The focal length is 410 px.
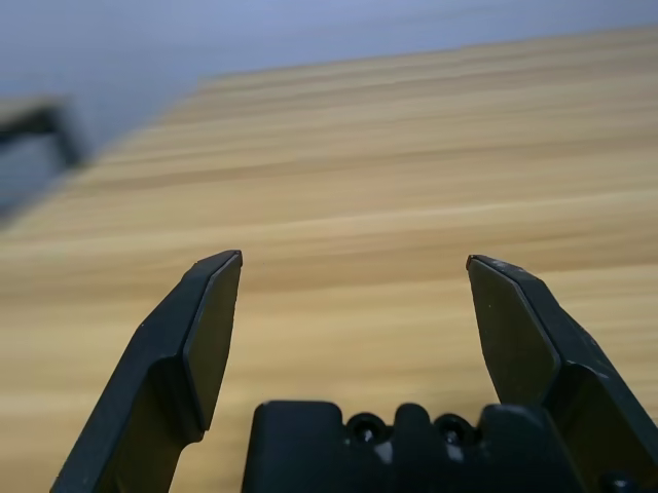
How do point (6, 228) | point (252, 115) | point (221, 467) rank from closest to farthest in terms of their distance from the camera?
point (221, 467), point (6, 228), point (252, 115)

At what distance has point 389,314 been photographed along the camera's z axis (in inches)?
8.62

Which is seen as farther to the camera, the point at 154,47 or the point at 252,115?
the point at 154,47

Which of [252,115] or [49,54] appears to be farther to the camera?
[49,54]

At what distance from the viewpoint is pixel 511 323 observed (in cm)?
9.8

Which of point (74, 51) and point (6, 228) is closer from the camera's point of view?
point (6, 228)

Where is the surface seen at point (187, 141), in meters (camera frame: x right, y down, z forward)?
(-0.194, -0.149, 0.553)

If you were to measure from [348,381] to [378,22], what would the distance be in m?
0.795

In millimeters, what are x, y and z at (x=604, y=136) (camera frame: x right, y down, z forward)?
(260, -108, 384)

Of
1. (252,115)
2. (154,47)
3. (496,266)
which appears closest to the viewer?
(496,266)

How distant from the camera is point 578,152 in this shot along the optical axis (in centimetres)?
36.0

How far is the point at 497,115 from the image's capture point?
18.59 inches

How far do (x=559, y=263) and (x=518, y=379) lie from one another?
17.4cm

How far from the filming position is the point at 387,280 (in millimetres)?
243

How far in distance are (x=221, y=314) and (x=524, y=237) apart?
0.223 metres

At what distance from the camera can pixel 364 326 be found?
21.4 centimetres

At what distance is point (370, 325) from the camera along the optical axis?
0.214 metres

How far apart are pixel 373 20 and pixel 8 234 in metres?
0.715

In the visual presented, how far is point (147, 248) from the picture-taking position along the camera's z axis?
12.33 inches

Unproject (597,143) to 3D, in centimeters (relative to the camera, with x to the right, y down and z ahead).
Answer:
(24.5, -9.8, 37.0)

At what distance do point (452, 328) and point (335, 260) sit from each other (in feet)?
0.302

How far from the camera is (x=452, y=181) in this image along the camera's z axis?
1.135 feet

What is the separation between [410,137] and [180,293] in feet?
1.311
